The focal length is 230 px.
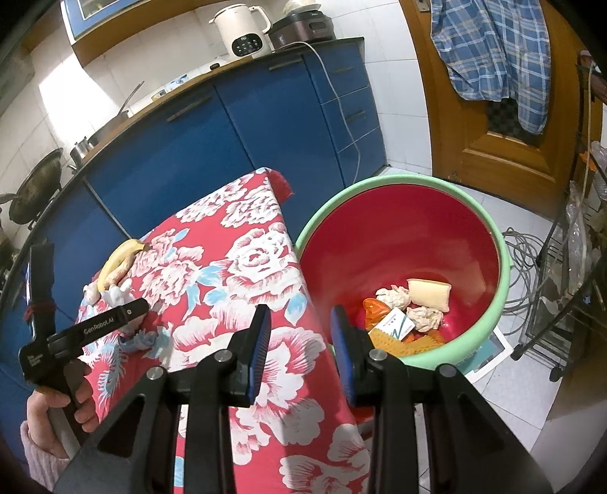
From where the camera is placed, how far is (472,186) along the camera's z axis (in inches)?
35.52

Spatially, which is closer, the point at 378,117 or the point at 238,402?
the point at 238,402

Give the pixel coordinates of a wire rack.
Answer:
(562,289)

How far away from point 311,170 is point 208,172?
0.435 metres

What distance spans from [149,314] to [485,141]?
1230mm

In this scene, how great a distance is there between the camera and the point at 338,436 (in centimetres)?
11.2

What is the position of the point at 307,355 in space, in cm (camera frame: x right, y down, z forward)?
(0.4, 7.6, 16.0)

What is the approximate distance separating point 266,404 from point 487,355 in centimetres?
39.1

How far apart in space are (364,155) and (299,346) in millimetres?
1140

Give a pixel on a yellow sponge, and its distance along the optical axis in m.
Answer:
(429,295), 0.371 m

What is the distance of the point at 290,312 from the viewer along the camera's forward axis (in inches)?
7.55

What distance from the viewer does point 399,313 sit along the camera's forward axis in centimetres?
35.8

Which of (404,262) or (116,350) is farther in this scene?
(404,262)

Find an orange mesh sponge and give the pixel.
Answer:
(391, 342)

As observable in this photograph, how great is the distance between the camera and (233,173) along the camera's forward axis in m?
0.716

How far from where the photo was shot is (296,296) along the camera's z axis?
201 millimetres

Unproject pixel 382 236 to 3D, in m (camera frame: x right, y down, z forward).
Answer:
(0.125, -0.024, 0.346)

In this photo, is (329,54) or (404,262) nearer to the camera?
(404,262)

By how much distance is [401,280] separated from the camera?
1.355 feet

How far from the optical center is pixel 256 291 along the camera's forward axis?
8.73 inches
